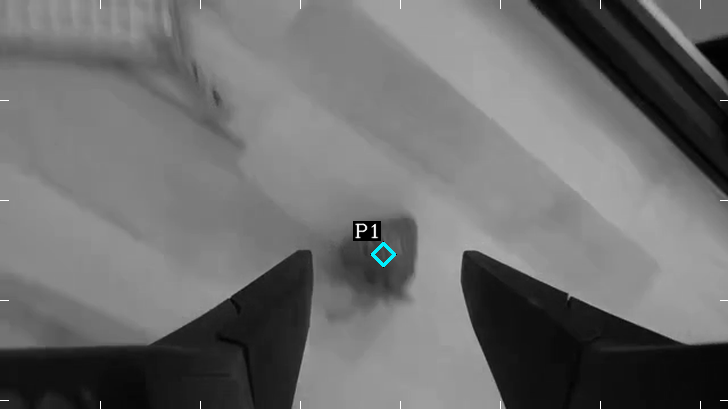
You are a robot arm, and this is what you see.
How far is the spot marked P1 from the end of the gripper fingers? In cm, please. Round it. 6 cm
